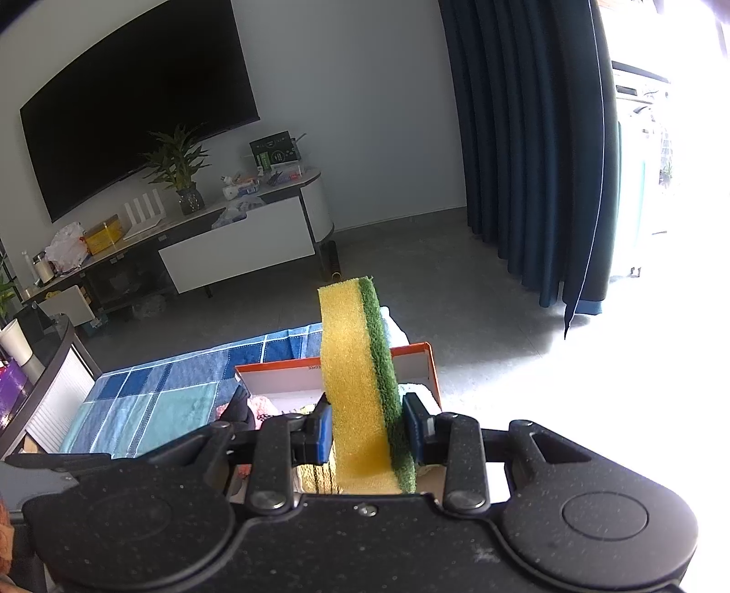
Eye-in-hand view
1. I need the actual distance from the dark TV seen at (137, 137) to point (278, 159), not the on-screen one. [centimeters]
roughly 72.5 cm
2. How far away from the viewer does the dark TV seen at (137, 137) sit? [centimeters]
Looks like 115.4 cm.
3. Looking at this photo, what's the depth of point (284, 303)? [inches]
Its depth is about 54.1 in.
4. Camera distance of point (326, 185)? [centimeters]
About 152.2 cm.
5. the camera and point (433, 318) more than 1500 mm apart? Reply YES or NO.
NO
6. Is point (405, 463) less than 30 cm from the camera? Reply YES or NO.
YES
